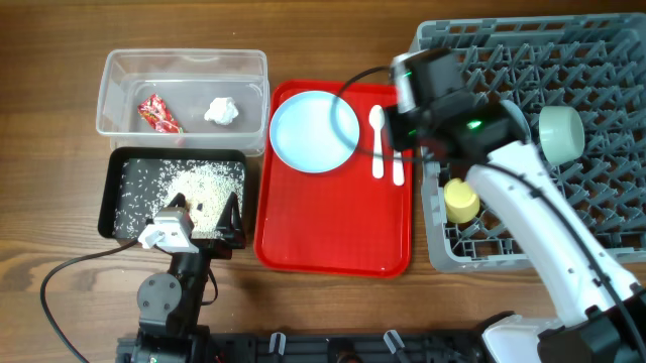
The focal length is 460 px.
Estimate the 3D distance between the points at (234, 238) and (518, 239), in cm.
39.9
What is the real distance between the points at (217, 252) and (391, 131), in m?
0.313
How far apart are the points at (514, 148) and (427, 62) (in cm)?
13.5
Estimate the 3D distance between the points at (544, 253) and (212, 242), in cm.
44.1
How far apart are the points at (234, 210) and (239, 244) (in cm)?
5.7
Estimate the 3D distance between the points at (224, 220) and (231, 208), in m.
0.030
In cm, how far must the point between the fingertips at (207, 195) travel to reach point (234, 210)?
5.6
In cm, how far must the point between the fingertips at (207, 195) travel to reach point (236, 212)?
6.1
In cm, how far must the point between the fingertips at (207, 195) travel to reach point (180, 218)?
6.3
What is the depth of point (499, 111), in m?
0.492
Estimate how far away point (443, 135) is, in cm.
49.8
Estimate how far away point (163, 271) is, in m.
0.597
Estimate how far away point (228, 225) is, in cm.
67.8
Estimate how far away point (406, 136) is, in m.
0.643
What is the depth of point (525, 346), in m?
0.560
